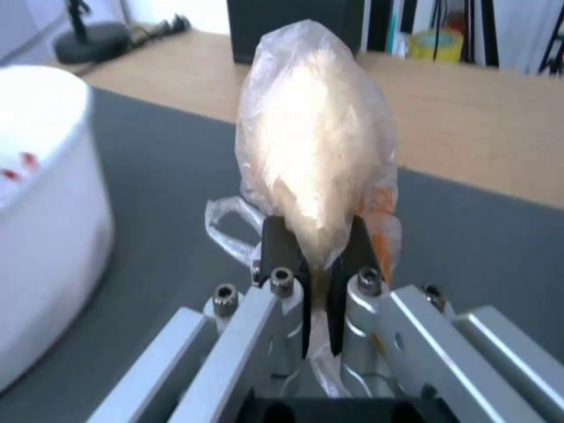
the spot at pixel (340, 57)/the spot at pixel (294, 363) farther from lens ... The spot at pixel (340, 57)
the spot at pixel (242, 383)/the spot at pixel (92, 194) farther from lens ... The spot at pixel (92, 194)
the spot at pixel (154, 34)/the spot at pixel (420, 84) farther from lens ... The spot at pixel (154, 34)
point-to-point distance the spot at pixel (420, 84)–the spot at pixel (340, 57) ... 0.37 meters
